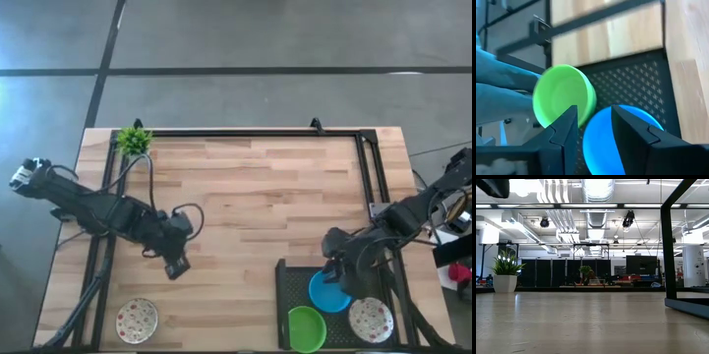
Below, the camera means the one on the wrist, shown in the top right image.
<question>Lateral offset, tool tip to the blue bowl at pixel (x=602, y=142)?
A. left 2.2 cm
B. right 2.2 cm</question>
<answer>B. right 2.2 cm</answer>
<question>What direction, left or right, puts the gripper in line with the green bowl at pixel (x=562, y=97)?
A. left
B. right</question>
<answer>A. left</answer>
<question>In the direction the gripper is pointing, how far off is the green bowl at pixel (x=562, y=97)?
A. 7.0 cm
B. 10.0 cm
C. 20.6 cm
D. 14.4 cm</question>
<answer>C. 20.6 cm</answer>
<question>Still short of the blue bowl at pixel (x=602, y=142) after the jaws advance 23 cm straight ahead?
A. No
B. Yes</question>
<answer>A. No</answer>
